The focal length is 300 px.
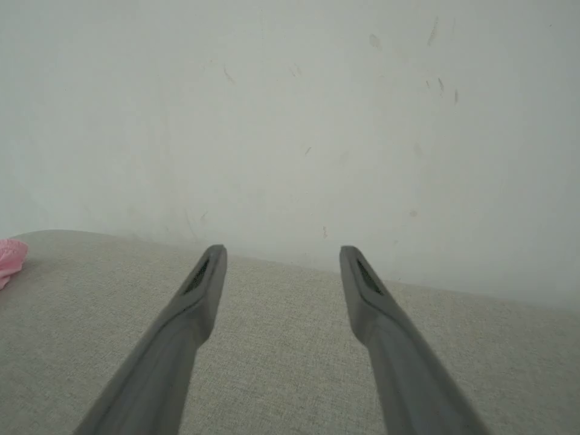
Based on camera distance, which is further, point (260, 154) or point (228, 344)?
point (260, 154)

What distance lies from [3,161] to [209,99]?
0.63m

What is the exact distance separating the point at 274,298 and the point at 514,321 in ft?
0.73

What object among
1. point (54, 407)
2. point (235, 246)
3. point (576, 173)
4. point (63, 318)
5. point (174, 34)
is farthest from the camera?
point (235, 246)

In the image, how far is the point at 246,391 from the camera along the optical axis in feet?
0.67

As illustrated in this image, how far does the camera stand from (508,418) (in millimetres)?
185

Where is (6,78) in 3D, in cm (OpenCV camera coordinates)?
(-56.2, -27.6, 56.0)

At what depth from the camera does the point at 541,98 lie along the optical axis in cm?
29.8

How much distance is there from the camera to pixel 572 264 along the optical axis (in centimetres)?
35.2

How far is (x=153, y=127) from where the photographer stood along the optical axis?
0.48 metres

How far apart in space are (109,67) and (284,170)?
12.92 inches

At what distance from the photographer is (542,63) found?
0.29 m

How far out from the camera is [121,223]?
0.63 m

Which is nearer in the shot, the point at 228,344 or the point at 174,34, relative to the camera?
the point at 228,344

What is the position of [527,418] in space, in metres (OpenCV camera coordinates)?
(0.149, 0.127, 0.183)

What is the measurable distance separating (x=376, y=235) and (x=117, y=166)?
48.1 cm

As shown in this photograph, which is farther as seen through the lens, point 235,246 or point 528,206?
point 235,246

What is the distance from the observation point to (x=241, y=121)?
422mm

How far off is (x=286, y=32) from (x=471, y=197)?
29.6cm

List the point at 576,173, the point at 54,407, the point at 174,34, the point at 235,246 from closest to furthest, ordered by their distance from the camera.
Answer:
the point at 54,407 → the point at 576,173 → the point at 174,34 → the point at 235,246

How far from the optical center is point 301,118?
390mm

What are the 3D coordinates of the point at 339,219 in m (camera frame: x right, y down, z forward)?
(0.071, 0.003, 0.437)

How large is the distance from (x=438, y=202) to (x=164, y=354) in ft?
1.25
